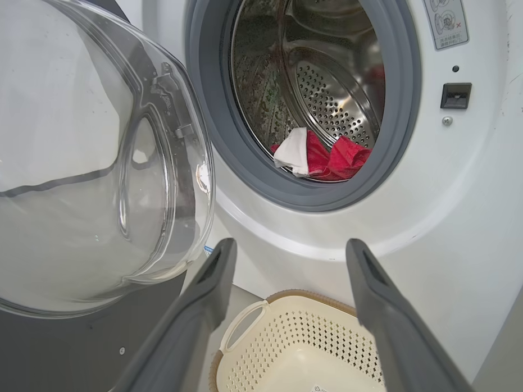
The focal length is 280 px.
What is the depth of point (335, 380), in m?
0.52
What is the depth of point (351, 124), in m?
0.71
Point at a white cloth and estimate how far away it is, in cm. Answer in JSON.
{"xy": [291, 153], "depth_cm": 49.7}
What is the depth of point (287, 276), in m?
0.55
